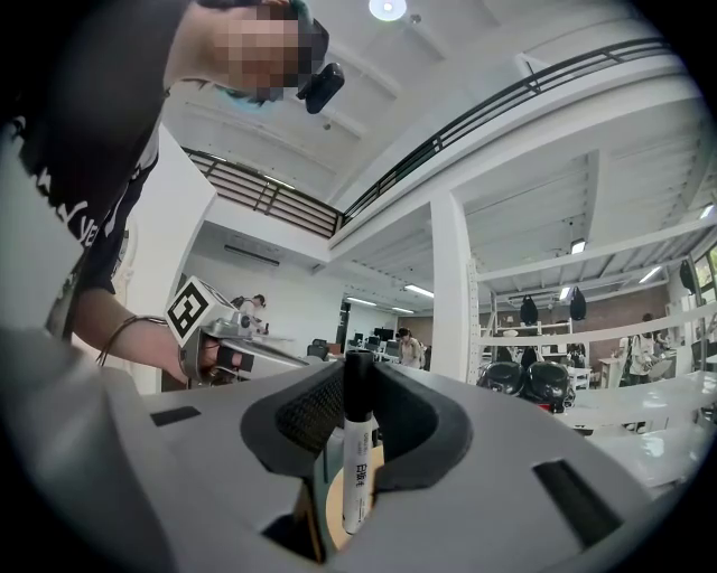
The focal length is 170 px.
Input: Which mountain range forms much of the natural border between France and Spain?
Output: The Pyrenees
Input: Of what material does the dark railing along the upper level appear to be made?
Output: Metal, by its appearance
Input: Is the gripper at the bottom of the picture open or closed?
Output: The gripper is closed around an object.
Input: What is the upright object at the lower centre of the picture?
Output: It is a white marker pen with a black cap.
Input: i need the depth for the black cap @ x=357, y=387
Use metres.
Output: Close to 0.10 m.
